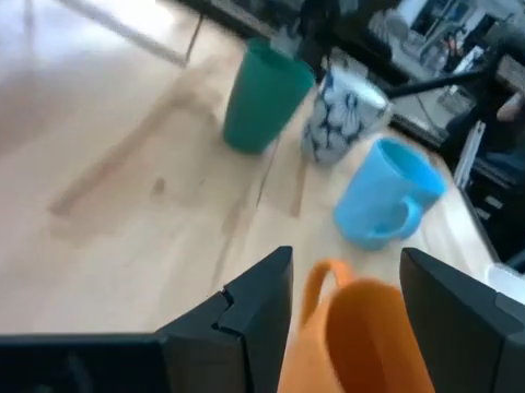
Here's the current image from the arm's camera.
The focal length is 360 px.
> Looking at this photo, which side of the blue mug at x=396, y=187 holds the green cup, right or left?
left
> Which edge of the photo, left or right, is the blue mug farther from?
left
